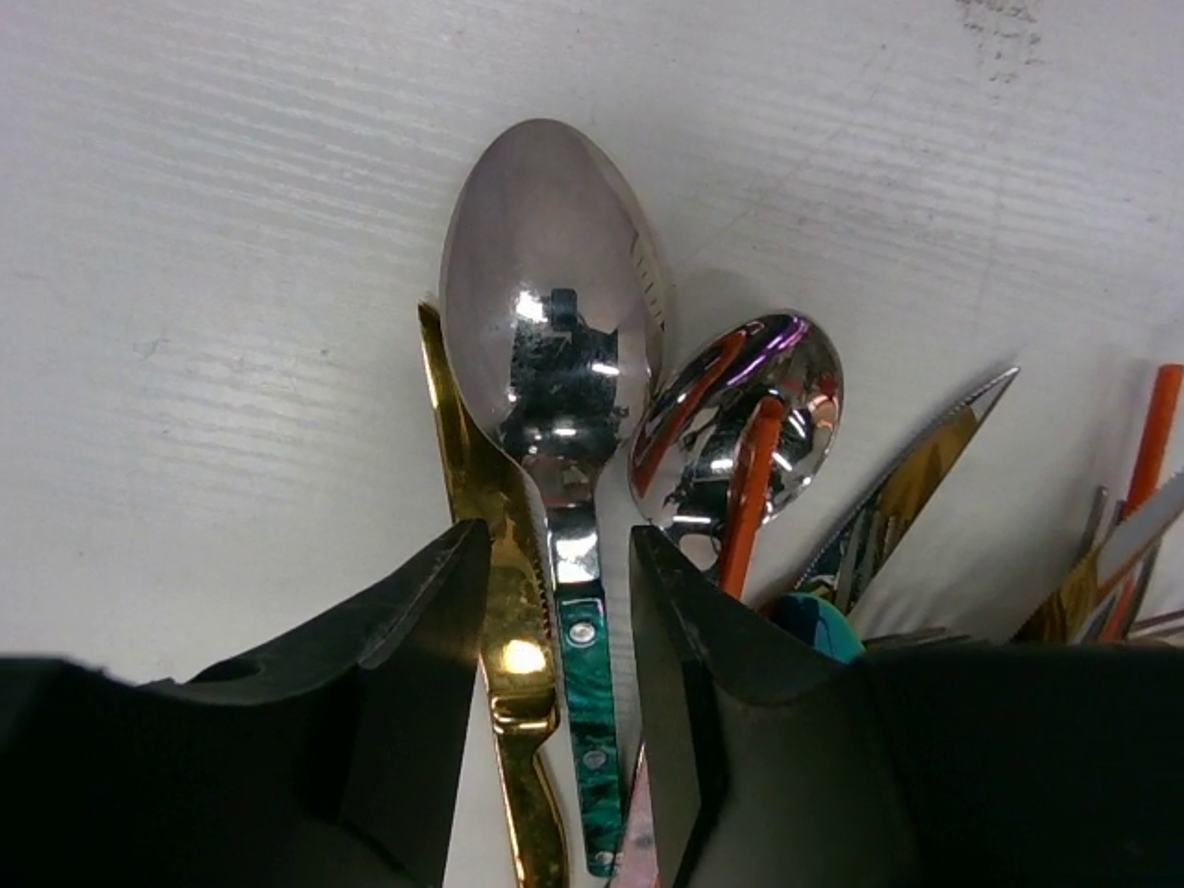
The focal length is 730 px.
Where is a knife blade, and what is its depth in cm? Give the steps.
Location: (840, 568)
Opposite edges: (821, 595), (985, 381)
Apparent size = √((985 − 821)² + (595 − 381)²) = 270 px
Actual size ≈ 6.2 cm
Depth = focal length × actual size / apparent size = 730 × 6.2 / 270 = 16.8 cm
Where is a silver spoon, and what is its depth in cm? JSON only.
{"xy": [779, 356], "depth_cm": 13.1}
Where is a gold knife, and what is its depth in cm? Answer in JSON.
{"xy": [487, 489], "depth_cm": 15.8}
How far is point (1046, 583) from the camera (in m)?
0.181
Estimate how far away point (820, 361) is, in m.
0.132
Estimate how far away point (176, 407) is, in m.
0.151
